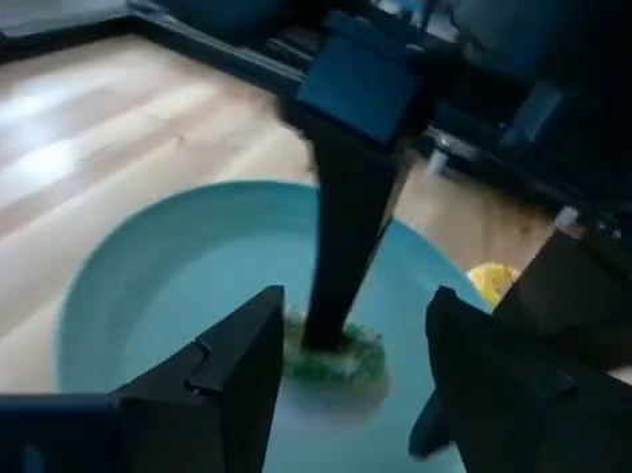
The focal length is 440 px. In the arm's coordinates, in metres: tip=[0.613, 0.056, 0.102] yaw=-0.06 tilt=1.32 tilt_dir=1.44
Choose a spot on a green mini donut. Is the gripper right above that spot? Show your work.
Green mini donut: pixel (342, 364)
Spot straight below the gripper: (295, 465)
Gap right in the picture ≈ 0.002 m
Gap up in the picture ≈ 0.004 m
Picture right, in the arm's axes = (cos(yaw), sin(yaw)) = (cos(-0.06), sin(-0.06)) = (0.998, -0.060)
Picture up, in the arm's axes = (-sin(yaw), cos(yaw)) = (0.060, 0.998)
Move = gap right · picture right + gap up · picture up = 0.002 · (0.998, -0.060) + 0.004 · (0.060, 0.998) = (0.002, 0.004) m
Target = tip + move = (0.613, 0.056) + (0.002, 0.004) = (0.615, 0.060) m
Distance to move = √(0.002² + 0.004²) = 0.004 m
Lined up (within 0.02 m)? 0.004 < 0.02, so yes
